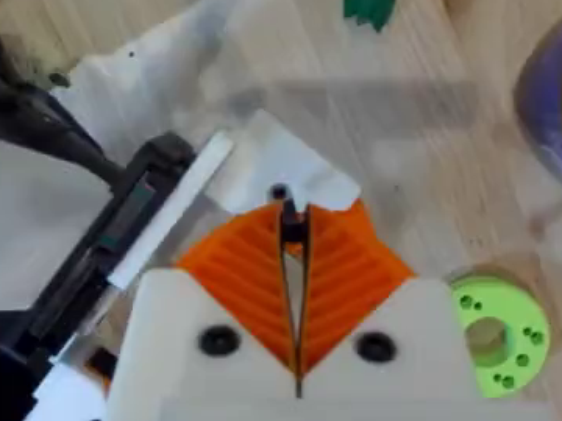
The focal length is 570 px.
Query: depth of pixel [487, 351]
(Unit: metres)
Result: approximately 0.420 m
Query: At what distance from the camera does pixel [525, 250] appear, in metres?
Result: approximately 0.412 m
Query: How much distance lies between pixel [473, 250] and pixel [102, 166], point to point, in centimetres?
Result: approximately 28.2 cm
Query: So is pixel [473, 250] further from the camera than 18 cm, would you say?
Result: yes
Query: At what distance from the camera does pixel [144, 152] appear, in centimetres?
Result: approximately 20.8 cm
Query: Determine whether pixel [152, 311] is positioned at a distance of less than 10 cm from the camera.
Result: no
